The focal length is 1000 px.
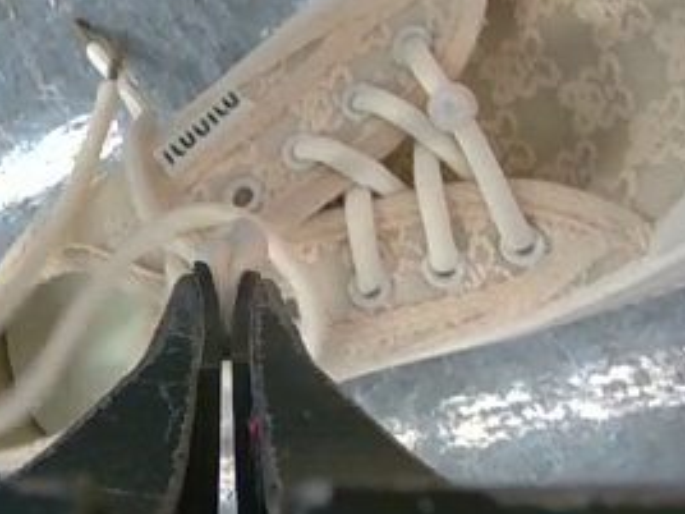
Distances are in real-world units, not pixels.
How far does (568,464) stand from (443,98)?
11.0cm

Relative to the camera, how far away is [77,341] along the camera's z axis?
271 mm

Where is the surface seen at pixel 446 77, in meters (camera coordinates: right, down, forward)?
(0.020, -0.035, 0.197)

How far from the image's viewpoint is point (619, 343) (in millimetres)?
248

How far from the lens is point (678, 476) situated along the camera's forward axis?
0.248m

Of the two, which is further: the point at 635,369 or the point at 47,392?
the point at 47,392

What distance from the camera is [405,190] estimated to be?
20.6 centimetres

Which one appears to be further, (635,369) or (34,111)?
(34,111)

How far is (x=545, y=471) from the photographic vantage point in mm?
262

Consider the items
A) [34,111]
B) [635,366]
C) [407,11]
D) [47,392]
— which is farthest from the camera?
[34,111]

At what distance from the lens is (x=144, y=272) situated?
21.6 centimetres

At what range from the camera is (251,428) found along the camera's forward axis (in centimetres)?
9.5

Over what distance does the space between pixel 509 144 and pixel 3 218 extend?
0.640 feet

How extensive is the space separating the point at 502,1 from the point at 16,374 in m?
0.168

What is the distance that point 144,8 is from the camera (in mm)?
297

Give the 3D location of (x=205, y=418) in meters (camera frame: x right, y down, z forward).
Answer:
(-0.013, 0.015, 0.097)

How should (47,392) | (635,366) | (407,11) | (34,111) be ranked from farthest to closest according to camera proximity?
(34,111) > (47,392) > (635,366) > (407,11)

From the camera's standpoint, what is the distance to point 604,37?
0.201 metres

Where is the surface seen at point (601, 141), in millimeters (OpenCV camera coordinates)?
(52, -24, 207)

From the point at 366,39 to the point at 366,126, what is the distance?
1.9cm

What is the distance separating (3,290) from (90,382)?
0.044 metres

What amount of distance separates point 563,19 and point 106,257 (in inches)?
4.35

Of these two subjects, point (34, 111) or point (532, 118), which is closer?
point (532, 118)
